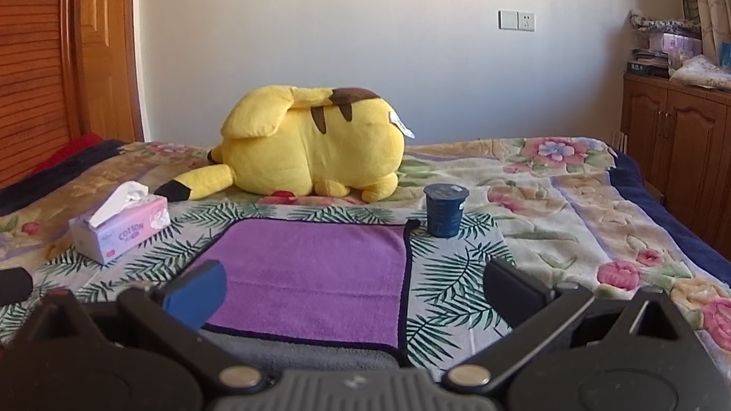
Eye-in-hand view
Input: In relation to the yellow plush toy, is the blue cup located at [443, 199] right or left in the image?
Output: right
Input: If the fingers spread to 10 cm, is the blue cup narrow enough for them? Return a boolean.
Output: true
